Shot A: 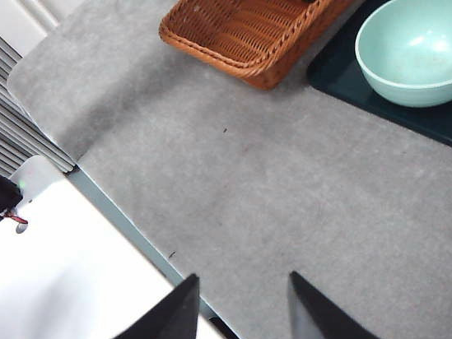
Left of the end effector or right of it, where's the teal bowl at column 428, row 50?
right
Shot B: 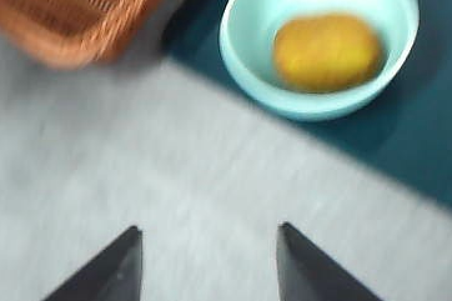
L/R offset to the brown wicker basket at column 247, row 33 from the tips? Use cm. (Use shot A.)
right by 0.7 centimetres
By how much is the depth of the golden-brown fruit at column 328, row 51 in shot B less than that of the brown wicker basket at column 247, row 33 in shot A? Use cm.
13.5 centimetres
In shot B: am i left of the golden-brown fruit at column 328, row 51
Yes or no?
yes
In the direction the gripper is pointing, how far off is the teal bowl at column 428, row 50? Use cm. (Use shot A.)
30.1 centimetres
